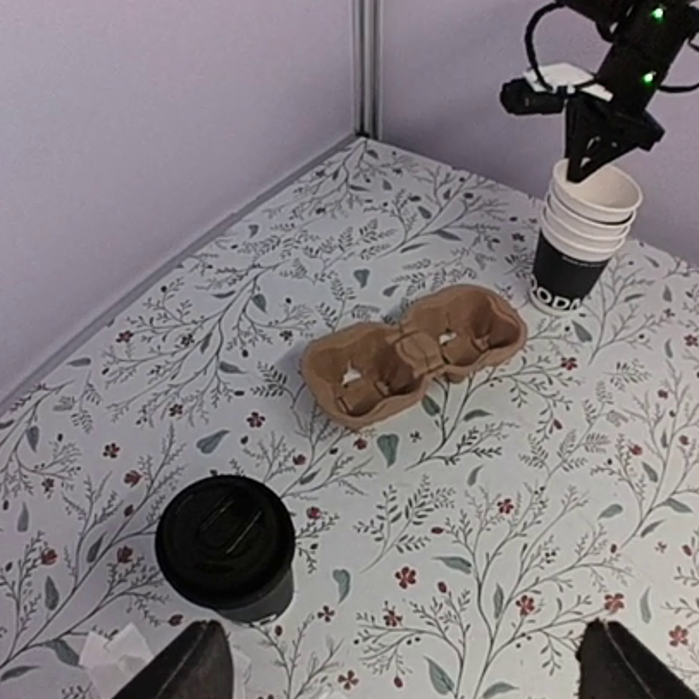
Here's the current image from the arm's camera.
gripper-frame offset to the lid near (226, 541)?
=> 10.6 cm to the left / 15.3 cm down / 18.6 cm forward
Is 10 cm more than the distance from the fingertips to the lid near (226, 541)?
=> No
